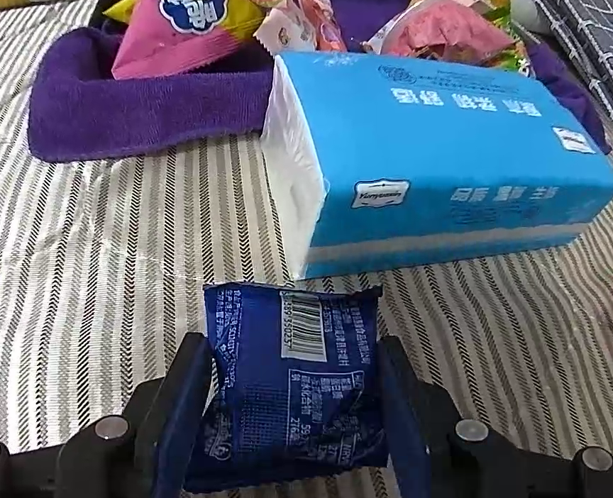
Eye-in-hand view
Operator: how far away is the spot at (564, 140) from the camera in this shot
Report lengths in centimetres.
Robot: ~17.0 cm
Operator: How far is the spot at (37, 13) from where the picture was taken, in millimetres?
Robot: ~290 mm
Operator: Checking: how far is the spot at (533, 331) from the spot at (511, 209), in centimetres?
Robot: ~5.8 cm
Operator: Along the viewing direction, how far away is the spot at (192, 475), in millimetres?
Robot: ~100 mm
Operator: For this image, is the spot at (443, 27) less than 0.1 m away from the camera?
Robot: No
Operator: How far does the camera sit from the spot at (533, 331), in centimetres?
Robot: ~17.7 cm
